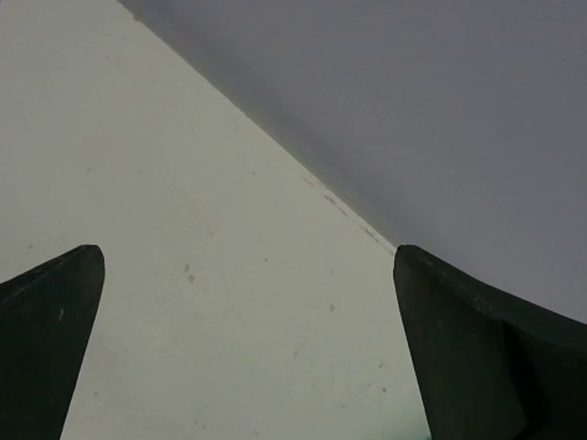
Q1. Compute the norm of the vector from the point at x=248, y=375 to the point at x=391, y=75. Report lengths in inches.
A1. 14.1 inches

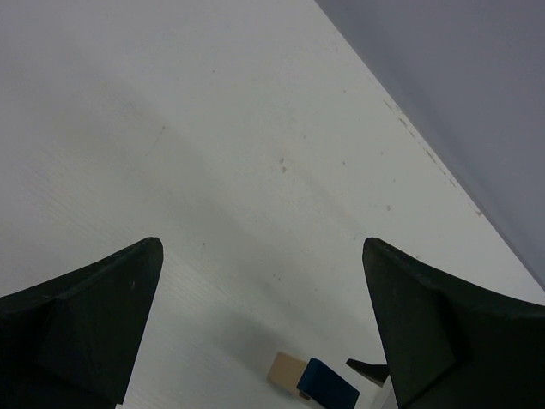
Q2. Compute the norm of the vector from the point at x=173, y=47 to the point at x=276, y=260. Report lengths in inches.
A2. 10.2 inches

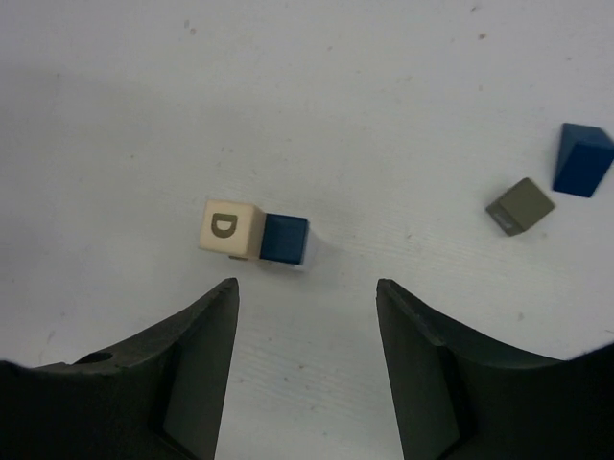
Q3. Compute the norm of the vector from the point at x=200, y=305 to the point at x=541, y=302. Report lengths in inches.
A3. 10.3 inches

